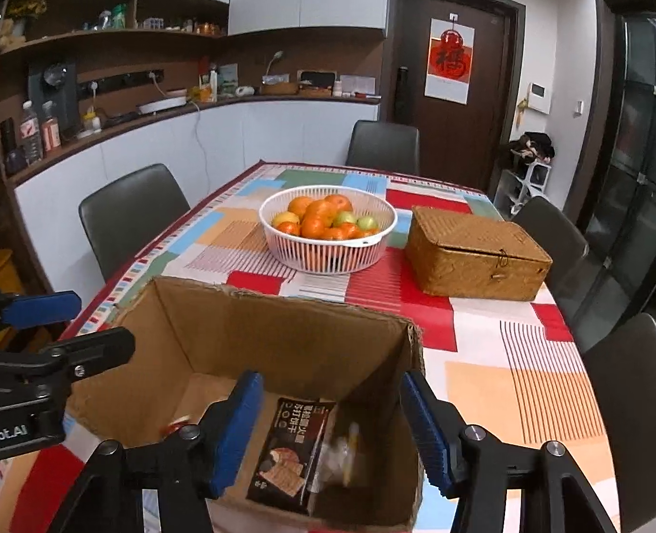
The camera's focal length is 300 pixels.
<question>Depth of pixel column 388, row 95 from the viewer?</question>
<answer>72.3 inches</answer>
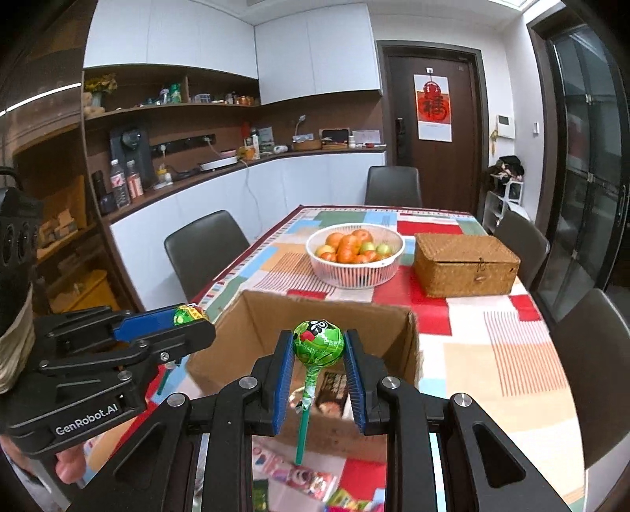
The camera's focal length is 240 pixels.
<question>Depth of pixel column 320, row 169 from the viewer?</question>
<answer>73.8 inches</answer>
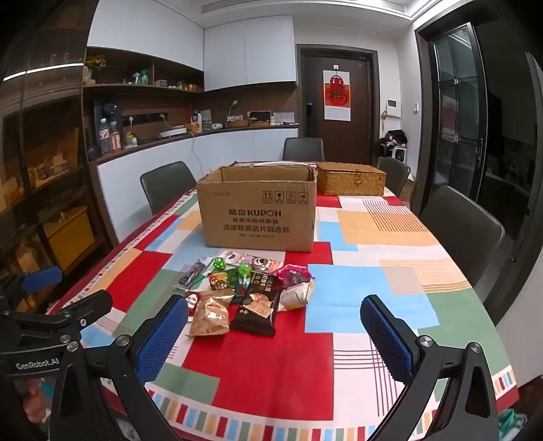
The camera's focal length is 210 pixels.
<question>Depth of pixel column 341, row 142 from the viewer?</question>
<answer>92.5 inches</answer>
